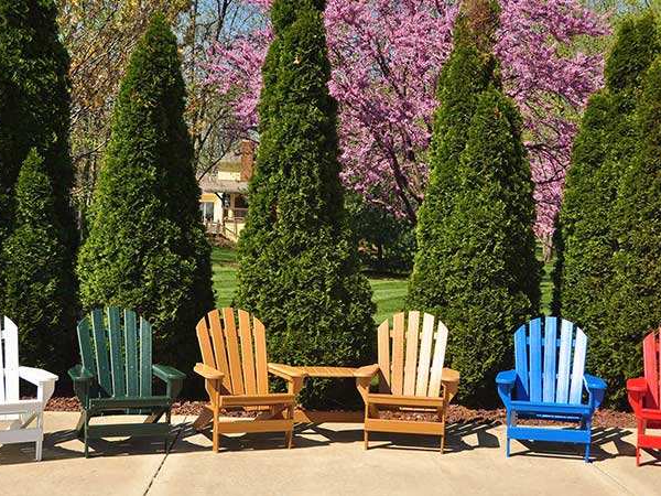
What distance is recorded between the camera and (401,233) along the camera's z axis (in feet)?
61.6

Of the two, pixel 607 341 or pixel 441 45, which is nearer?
pixel 607 341

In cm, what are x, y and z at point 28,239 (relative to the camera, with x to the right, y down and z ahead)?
(-241, -7, 573)

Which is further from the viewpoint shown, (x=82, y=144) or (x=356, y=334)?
(x=82, y=144)

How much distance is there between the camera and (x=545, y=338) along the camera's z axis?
537 cm

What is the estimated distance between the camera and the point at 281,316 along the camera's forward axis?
19.1 ft

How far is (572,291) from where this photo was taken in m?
6.29

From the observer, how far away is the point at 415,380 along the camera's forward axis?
5.39 meters

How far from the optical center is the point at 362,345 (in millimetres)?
5872

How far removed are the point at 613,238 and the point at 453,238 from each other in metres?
1.35

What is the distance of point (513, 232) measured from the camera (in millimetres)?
6066

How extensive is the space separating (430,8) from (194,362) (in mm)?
5538

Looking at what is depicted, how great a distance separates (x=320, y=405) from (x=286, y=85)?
2.60 meters

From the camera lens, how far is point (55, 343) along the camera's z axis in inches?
231

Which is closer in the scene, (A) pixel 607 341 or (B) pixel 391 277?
(A) pixel 607 341

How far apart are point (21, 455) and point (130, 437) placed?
71cm

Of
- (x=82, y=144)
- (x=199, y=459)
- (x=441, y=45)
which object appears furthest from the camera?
(x=82, y=144)

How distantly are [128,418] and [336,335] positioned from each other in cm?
171

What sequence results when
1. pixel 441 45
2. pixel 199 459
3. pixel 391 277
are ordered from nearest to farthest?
pixel 199 459
pixel 441 45
pixel 391 277

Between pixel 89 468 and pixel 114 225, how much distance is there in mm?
2067

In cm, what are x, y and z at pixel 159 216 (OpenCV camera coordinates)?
(-138, -25, 579)

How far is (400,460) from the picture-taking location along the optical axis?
478 cm

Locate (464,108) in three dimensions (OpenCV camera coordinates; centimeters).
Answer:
(113, -118, 614)
